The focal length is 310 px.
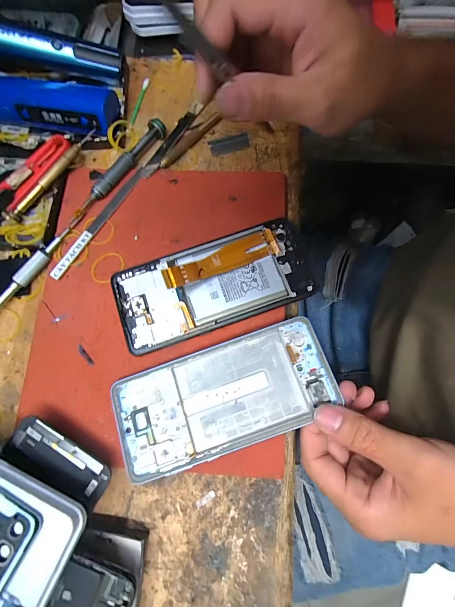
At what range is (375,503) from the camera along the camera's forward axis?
18.5 centimetres

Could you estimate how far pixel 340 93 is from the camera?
177 millimetres

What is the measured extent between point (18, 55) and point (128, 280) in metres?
0.23

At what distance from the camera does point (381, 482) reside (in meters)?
0.19

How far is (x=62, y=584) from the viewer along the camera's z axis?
19.0 cm

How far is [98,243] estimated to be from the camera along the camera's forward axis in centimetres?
26.8

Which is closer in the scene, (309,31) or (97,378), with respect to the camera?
(309,31)

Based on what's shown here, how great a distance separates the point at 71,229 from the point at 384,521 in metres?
0.31

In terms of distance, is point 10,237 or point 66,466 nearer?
point 66,466

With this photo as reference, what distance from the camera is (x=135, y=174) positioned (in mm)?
283

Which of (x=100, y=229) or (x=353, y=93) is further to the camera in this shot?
(x=100, y=229)

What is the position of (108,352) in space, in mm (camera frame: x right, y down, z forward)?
(-95, 39, 244)

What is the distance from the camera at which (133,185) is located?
28.1 centimetres

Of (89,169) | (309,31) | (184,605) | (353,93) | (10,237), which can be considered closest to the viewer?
(309,31)

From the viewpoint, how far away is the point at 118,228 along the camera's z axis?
0.27 metres

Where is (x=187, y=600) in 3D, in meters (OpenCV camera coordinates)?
(-0.027, 0.198, 0.204)

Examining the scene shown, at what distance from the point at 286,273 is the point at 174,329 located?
0.10 meters

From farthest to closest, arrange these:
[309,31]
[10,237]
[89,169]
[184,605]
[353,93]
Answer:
[89,169] → [10,237] → [184,605] → [353,93] → [309,31]

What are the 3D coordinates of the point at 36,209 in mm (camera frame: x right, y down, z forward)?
(-174, -86, 278)

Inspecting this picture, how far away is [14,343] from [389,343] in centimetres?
36.2

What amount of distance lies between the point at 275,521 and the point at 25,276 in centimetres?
27.1

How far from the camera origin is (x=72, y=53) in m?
0.28

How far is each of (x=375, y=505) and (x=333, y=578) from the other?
189 mm
